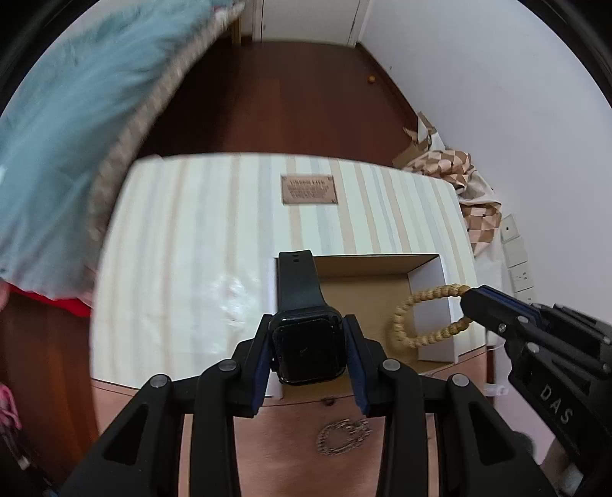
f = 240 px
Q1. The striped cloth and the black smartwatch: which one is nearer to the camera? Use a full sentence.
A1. Checking the striped cloth against the black smartwatch, the one with less depth is the black smartwatch.

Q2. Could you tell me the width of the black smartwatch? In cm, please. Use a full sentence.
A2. The black smartwatch is roughly 3.0 cm across.

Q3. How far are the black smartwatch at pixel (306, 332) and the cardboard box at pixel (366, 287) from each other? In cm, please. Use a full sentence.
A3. The direct distance between the black smartwatch at pixel (306, 332) and the cardboard box at pixel (366, 287) works out to 19.0 cm.

